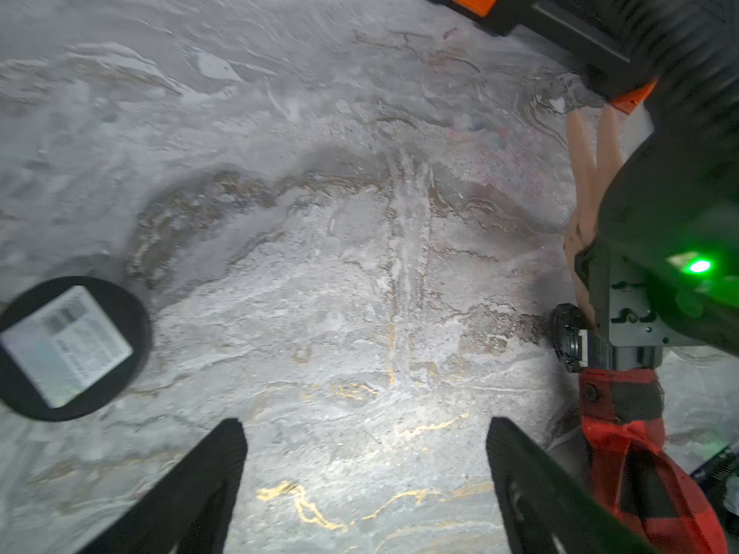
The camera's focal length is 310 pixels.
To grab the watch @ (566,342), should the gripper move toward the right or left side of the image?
right
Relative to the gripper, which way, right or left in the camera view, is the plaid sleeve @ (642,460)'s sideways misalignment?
right
